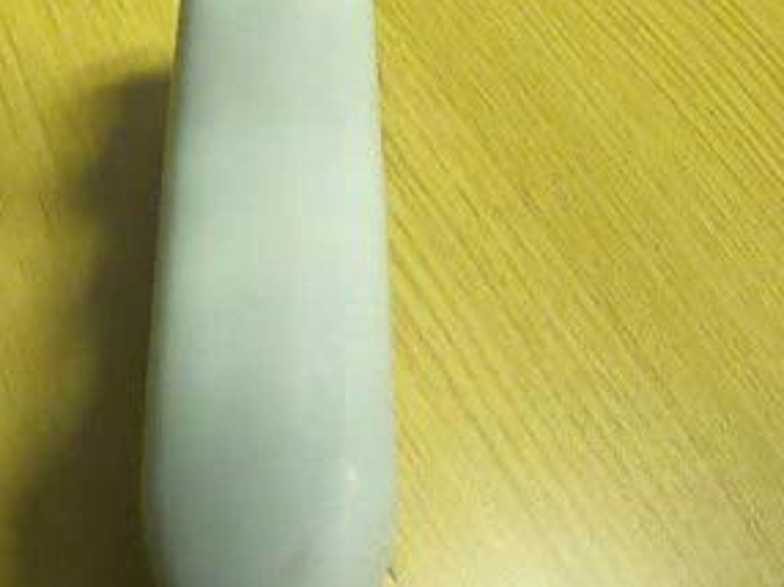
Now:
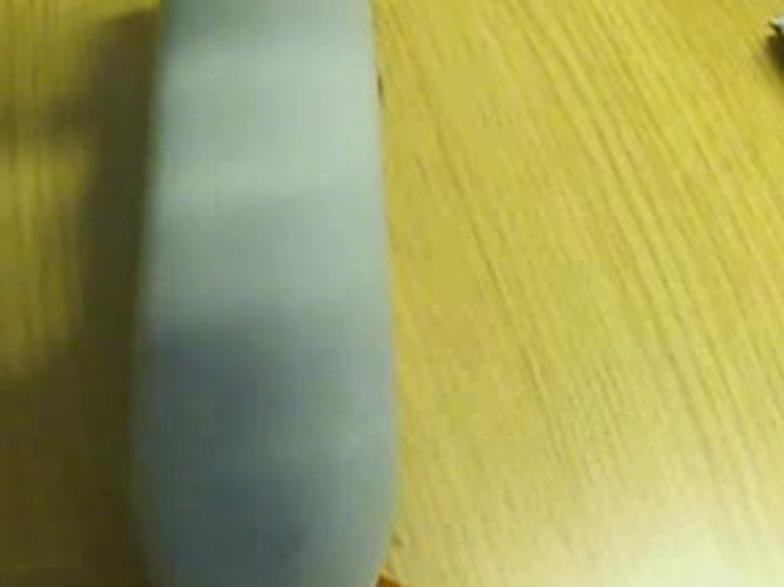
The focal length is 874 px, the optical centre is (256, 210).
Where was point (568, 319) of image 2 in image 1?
hidden
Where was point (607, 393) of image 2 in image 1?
[424, 466]
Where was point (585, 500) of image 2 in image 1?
[424, 571]
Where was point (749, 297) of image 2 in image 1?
[551, 347]
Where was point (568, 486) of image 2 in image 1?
[404, 561]
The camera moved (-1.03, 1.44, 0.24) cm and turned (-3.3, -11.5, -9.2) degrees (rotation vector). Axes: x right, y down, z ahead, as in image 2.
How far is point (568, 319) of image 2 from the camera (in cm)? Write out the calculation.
Match in image 1: hidden, so can't triangulate
Depth by eye: about 15.3 cm
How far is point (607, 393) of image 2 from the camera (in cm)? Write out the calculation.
Match in image 1: (424, 466)
Lens distortion: too large to triangulate
Depth by eye: about 14.6 cm
